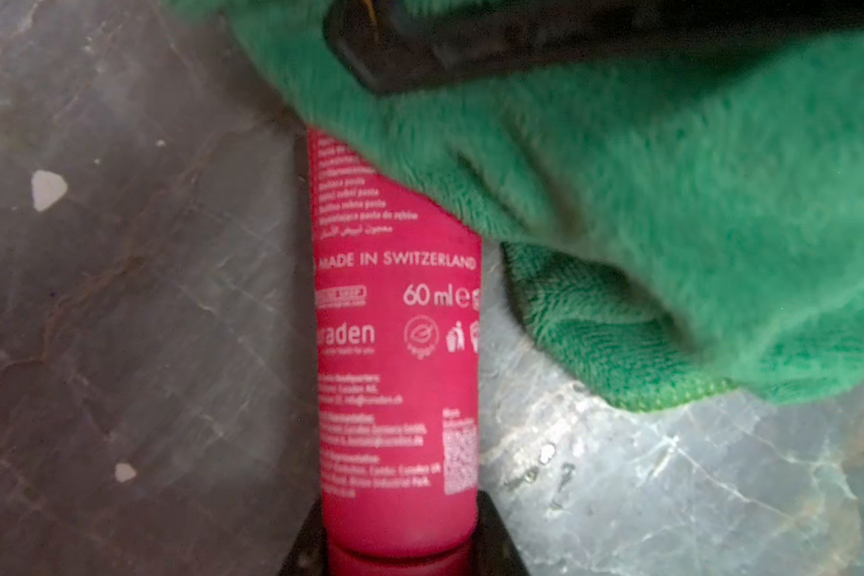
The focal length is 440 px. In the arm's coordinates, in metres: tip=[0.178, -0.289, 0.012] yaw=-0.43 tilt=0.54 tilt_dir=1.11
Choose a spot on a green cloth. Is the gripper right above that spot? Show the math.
Green cloth: at (840, 153)
Where the gripper would land: (401, 516)
Gap right in the image ≈ 0.051 m
Gap up in the image ≈ 0.060 m
Image right, in the arm's axes = (cos(yaw), sin(yaw)) = (cos(-0.43), sin(-0.43)) = (0.909, -0.417)
Image up, in the arm's axes = (-sin(yaw), cos(yaw)) = (0.417, 0.909)
Move = gap right × image right + gap up × image up = 0.051 × (0.909, -0.417) + 0.060 × (0.417, 0.909) = (0.071, 0.033) m
Target = tip + move = (0.178, -0.289) + (0.071, 0.033) = (0.249, -0.256) m
Length of the move = √(0.071² + 0.033²) = 0.078 m
Lined up (within 0.02 m)? 0.078 ≥ 0.02, so no
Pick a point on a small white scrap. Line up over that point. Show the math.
Small white scrap: at (50, 186)
Where the gripper would land: (401, 516)
Gap right in the image ≈ -0.081 m
Gap up in the image ≈ 0.069 m
Image right, in the arm's axes = (cos(yaw), sin(yaw)) = (cos(-0.43), sin(-0.43)) = (0.909, -0.417)
Image up, in the arm's axes = (-sin(yaw), cos(yaw)) = (0.417, 0.909)
Move = gap right × image right + gap up × image up = -0.081 × (0.909, -0.417) + 0.069 × (0.417, 0.909) = (-0.045, 0.096) m
Target = tip + move = (0.178, -0.289) + (-0.045, 0.096) = (0.133, -0.193) m
Length of the move = √((-0.045)² + 0.096²) = 0.106 m
Lined up to begin with (within 0.02 m)? 0.106 ≥ 0.02, so no
